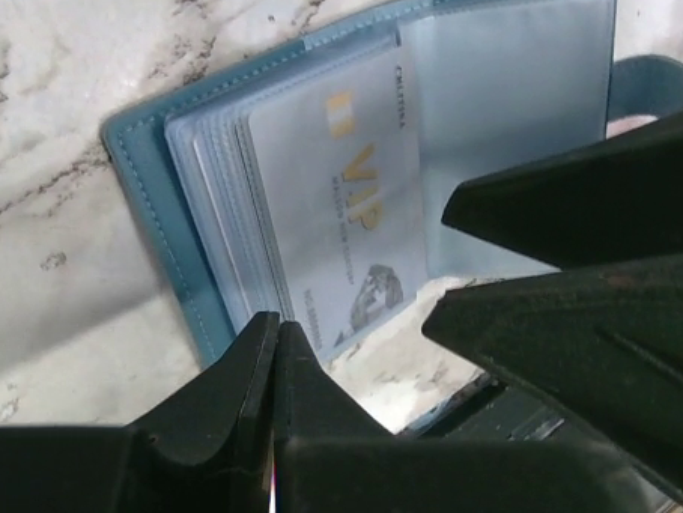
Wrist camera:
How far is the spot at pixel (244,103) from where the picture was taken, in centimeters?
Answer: 14.2 centimeters
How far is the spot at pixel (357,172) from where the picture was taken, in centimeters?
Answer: 17.0 centimeters
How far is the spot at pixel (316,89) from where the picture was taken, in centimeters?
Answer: 15.0 centimeters
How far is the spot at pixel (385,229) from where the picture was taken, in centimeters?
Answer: 18.6 centimeters
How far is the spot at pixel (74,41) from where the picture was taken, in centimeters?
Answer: 12.4 centimeters
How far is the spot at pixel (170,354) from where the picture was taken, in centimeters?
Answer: 17.4 centimeters
